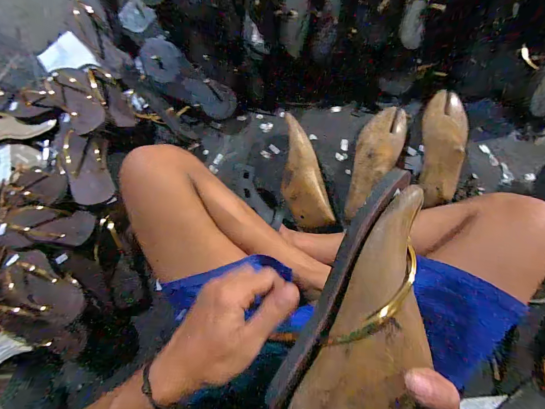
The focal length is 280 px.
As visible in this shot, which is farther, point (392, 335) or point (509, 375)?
point (509, 375)

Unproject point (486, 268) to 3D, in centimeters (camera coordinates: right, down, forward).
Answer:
(31.1, 9.3, 40.8)

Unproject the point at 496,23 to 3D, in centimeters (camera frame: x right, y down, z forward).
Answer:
(39.7, -32.1, 49.7)

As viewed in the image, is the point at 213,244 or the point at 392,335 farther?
the point at 213,244

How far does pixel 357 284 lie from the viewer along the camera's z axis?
0.233 metres

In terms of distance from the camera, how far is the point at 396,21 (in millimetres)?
507

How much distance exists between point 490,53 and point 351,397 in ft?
2.043

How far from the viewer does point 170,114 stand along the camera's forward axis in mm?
620

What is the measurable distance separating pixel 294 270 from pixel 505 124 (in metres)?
0.496

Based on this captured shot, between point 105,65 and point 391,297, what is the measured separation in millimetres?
764

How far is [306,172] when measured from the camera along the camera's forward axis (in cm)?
53.4

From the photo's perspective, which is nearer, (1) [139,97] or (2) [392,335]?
(2) [392,335]

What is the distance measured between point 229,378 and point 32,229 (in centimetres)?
55.0

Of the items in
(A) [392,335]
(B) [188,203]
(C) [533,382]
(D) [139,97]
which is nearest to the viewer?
(A) [392,335]

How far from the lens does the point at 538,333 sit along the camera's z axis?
494 millimetres

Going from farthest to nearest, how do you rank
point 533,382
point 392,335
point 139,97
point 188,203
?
point 139,97
point 533,382
point 188,203
point 392,335

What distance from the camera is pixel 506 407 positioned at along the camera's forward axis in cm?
49.4

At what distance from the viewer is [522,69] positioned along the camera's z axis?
50.5cm

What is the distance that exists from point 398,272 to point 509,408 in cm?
51.6

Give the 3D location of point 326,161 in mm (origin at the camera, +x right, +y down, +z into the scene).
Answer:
(115, -92, 598)

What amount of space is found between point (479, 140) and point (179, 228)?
22.88 inches

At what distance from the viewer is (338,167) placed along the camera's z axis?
0.597 m

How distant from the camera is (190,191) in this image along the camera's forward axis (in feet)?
1.375
